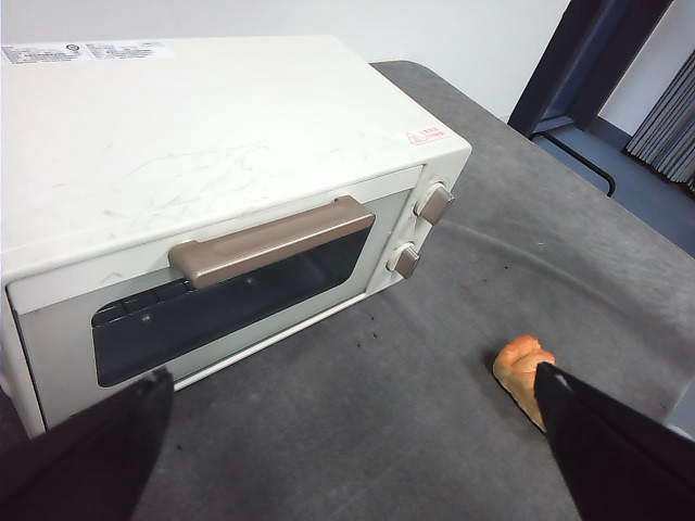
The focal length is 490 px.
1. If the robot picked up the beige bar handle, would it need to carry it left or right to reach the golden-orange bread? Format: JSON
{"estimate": "right"}
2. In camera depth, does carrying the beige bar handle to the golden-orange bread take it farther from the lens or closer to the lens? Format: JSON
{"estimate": "farther"}
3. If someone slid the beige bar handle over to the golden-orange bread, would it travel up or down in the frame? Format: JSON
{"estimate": "down"}
